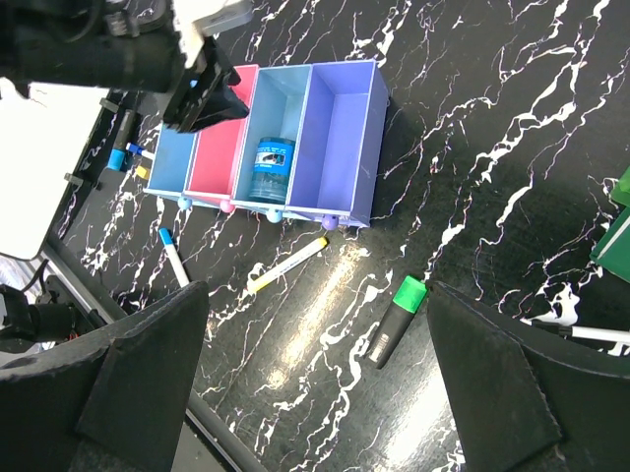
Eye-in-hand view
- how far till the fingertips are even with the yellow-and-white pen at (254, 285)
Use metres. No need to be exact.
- Looks like 0.20 metres.
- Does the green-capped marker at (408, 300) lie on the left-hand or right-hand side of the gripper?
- That's right.
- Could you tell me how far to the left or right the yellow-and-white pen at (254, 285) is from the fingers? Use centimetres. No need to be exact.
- It's 8 centimetres to the left.
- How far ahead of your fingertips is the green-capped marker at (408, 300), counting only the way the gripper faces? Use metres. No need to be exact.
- 0.13 metres in the pointing direction.
